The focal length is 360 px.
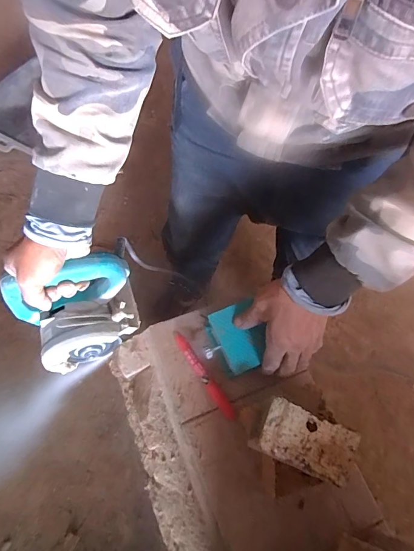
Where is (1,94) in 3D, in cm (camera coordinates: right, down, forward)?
(-87.8, -77.5, 150.1)

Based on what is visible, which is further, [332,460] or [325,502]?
[325,502]

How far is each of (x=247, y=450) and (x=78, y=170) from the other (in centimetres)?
41.4

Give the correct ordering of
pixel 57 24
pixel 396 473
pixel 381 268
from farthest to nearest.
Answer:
pixel 396 473 → pixel 381 268 → pixel 57 24

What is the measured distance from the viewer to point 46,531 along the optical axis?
97.5cm

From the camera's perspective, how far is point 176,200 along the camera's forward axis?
0.689 meters

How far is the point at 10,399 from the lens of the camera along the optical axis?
106.7 centimetres

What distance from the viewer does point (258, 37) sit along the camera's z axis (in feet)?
0.589

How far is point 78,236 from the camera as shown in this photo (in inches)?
16.58

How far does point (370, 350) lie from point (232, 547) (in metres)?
0.972

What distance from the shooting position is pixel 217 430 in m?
0.491

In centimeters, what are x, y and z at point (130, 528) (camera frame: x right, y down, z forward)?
(-20.7, 68.2, 97.4)

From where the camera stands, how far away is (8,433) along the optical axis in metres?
1.031

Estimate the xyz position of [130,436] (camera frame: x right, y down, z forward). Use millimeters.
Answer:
(-231, 482, 1078)

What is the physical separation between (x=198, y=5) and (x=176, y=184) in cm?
45.4

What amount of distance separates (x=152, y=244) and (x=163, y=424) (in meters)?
0.963

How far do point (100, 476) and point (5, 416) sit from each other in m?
0.329

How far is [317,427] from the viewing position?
16.00 inches

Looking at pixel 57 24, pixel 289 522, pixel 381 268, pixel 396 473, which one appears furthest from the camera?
pixel 396 473

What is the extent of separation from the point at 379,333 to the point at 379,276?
102.4cm

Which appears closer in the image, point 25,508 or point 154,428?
point 154,428

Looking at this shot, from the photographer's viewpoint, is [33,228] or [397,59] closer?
[397,59]

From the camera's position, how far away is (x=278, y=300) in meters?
0.430
